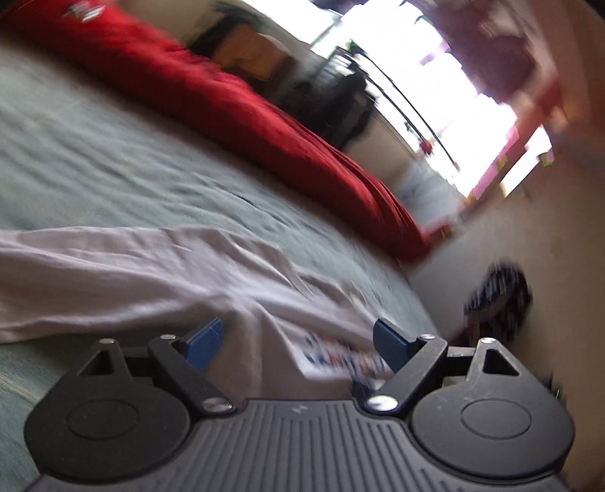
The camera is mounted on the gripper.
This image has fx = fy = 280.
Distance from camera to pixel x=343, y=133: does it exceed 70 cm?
Yep.
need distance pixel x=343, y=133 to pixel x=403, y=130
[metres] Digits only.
1.479
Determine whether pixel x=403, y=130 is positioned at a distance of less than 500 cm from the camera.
Yep.
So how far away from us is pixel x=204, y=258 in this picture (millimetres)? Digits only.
288
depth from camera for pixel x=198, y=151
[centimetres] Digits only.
49.5
